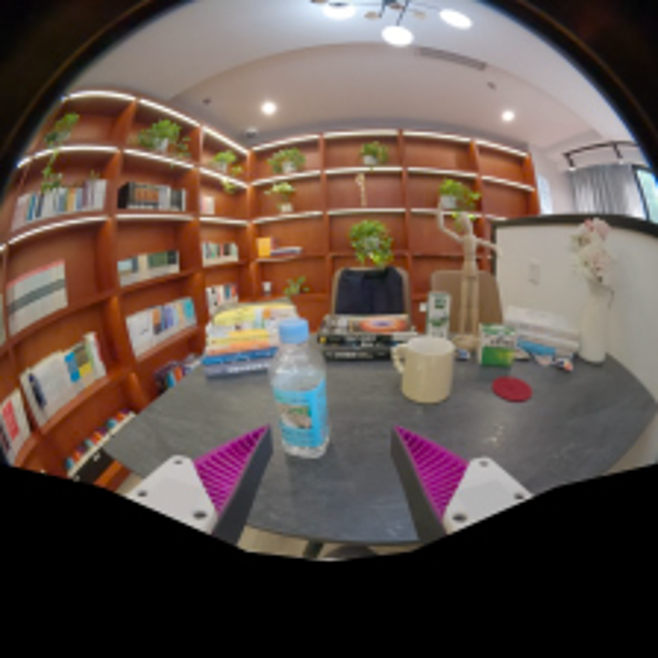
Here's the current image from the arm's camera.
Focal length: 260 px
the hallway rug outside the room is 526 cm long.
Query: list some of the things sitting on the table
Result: water bottle, mug, books, wooden figure, red disc, vase of flowers
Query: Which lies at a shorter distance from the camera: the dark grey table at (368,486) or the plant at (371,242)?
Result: The dark grey table is closest.
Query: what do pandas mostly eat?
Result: mostly bamboo
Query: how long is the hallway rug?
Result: the hallway rug is 526 cm long.
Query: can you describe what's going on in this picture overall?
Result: it's a room with wooden bookshelves full of books and green plants, seen through a wide fisheye lens. a dark table in front holds a bottle, a mug, stacks of books and a few other things. two gripper fingers with purple ribbing poke in at the bottom.
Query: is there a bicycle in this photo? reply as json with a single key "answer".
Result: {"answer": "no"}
